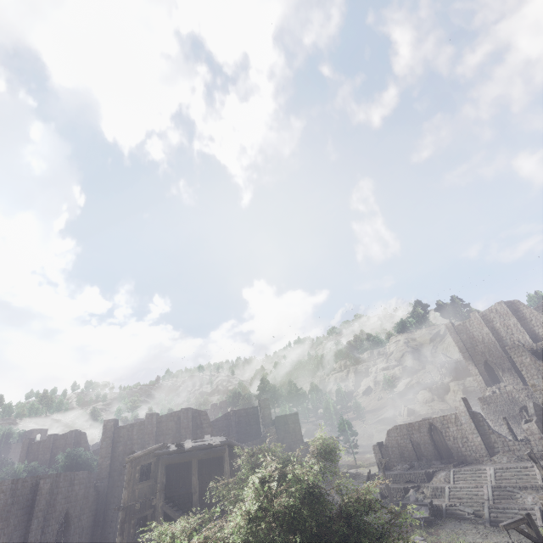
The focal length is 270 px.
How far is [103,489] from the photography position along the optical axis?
2970 cm

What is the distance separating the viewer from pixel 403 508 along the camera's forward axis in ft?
87.4

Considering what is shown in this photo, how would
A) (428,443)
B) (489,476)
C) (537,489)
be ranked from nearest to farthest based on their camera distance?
(537,489), (489,476), (428,443)

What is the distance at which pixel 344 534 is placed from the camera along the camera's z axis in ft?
24.1

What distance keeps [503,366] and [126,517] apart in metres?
54.7

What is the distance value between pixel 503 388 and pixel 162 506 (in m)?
50.3

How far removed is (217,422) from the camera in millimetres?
42125

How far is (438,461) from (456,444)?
3.28 m

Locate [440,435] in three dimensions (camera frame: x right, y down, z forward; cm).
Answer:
(2106, 2043, 3378)

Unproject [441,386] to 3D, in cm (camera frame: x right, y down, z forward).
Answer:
(4304, 2908, 6869)

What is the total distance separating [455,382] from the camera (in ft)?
218

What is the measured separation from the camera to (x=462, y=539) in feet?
67.6

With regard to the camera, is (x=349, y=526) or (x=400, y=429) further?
(x=400, y=429)

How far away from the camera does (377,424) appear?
2788 inches

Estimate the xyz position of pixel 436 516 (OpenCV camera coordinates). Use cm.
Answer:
(1523, 2260, 2506)

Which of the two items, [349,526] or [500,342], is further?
[500,342]

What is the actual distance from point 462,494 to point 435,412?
48406mm

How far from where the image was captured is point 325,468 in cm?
754

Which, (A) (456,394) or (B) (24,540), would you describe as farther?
(A) (456,394)

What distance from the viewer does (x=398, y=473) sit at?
33.4 meters

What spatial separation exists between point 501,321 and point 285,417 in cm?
4026

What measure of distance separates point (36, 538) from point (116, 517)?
397 inches

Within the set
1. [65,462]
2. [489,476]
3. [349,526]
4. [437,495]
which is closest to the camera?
[349,526]
